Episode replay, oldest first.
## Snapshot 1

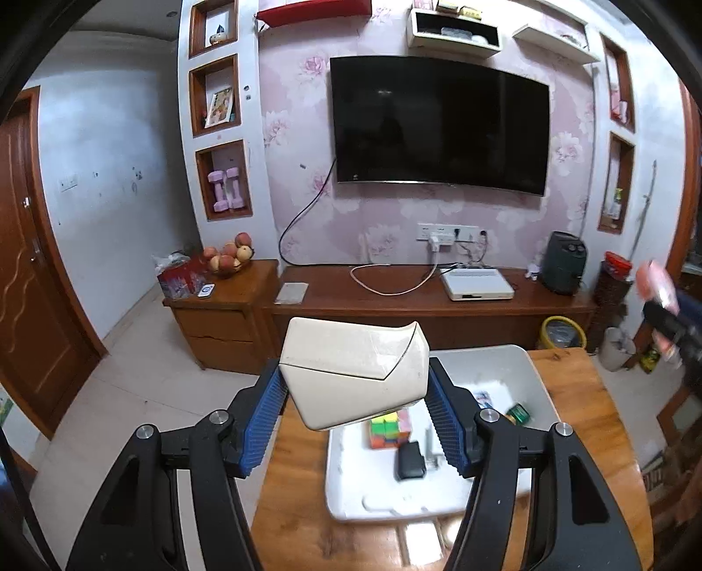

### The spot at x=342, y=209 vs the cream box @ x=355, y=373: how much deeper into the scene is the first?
Around 117.4 centimetres, I think.

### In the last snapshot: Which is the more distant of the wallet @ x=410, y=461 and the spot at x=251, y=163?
The spot at x=251, y=163 is deeper.

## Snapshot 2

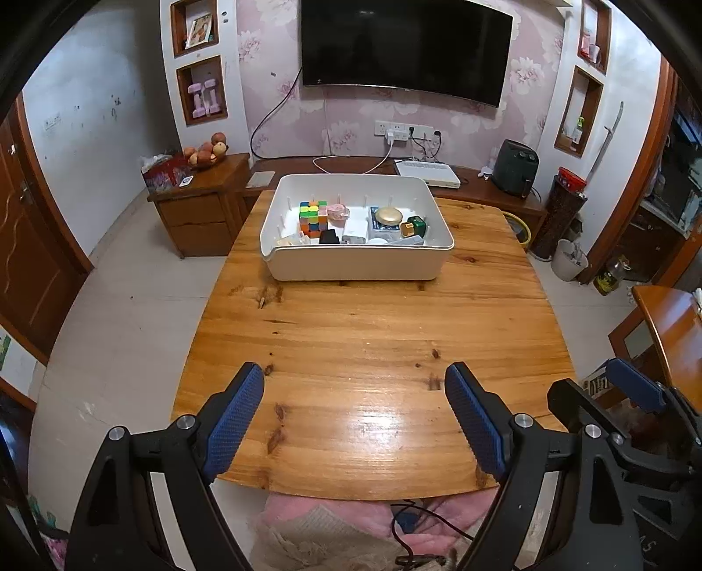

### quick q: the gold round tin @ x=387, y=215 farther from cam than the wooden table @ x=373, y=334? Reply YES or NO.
YES

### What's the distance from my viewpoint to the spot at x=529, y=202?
I'd estimate 125.2 centimetres.

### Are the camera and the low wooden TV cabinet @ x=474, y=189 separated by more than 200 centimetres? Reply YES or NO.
NO

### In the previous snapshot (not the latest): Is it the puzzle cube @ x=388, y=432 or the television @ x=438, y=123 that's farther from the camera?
The television, I'd say.

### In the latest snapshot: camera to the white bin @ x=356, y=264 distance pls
It's roughly 41.1 centimetres from the lens.

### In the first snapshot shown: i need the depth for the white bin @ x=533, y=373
Estimated at 33.2 centimetres.

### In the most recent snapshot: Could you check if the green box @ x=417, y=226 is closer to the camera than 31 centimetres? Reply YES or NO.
NO

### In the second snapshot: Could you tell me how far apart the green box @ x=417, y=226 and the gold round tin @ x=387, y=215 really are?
That's roughly 6.1 centimetres.

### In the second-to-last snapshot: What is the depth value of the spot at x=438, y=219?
Roughly 125.2 centimetres from the viewpoint.

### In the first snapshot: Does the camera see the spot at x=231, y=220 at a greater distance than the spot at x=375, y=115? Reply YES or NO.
YES

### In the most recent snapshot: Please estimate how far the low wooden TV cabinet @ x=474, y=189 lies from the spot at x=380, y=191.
Best guess: 97.2 centimetres.

